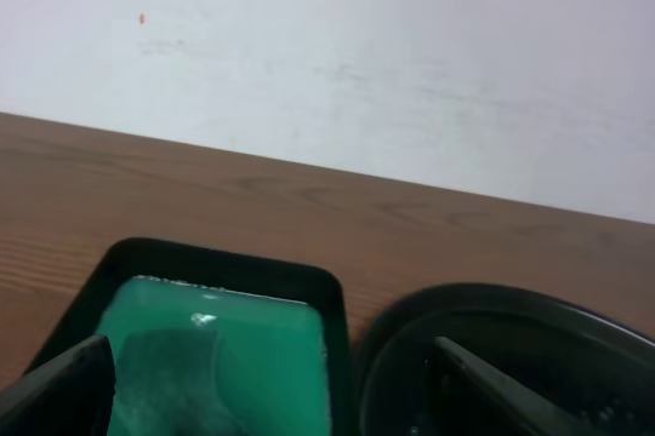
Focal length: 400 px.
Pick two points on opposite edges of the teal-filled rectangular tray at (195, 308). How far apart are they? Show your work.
Real size ≈ 20.3 cm
Opposite edges: (50, 337), (347, 337)
Apparent size = 347 − 50 = 297 px
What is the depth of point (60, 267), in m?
0.342
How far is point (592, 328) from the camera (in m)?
0.367
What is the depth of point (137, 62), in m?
0.553
